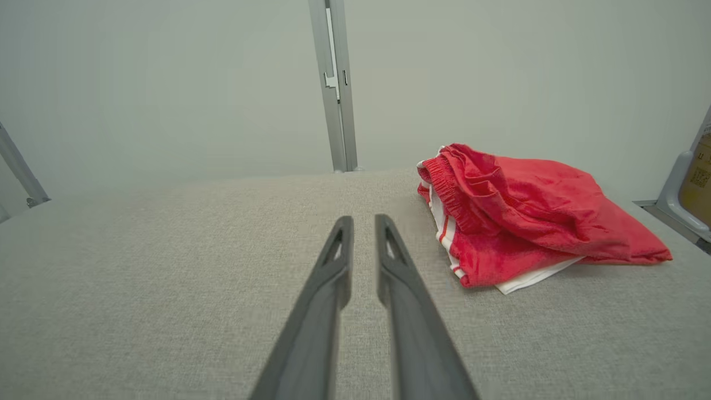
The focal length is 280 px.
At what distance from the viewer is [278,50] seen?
577 millimetres

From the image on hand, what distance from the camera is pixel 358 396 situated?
0.17 m

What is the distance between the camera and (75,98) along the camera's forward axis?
61.8 centimetres

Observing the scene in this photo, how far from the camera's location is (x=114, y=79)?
0.60 metres

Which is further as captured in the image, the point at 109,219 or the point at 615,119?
the point at 615,119

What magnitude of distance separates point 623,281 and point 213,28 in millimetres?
728

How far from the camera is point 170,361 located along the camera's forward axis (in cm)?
19.4

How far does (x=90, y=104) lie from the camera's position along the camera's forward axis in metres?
0.63

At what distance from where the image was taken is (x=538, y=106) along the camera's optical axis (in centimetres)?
64.8

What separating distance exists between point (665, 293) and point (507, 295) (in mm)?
127

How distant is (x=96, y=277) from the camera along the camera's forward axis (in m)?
0.27

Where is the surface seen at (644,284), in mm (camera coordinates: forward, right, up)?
(224, 239, -70)

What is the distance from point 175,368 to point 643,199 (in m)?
1.11

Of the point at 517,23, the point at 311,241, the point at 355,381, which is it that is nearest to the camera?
the point at 355,381

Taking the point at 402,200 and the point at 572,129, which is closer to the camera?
the point at 402,200

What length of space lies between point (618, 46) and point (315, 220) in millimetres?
740

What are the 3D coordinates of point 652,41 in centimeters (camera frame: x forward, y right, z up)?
(55.8, 62.6, 33.5)

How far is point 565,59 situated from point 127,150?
1.05 meters

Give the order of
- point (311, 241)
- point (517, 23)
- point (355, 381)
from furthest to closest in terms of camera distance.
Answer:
point (517, 23) → point (311, 241) → point (355, 381)

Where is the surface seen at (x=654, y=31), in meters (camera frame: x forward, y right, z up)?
(0.549, 0.623, 0.350)

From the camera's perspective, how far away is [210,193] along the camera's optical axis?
0.42 meters

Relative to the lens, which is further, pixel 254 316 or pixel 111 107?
pixel 111 107

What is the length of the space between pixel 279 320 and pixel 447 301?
132 millimetres
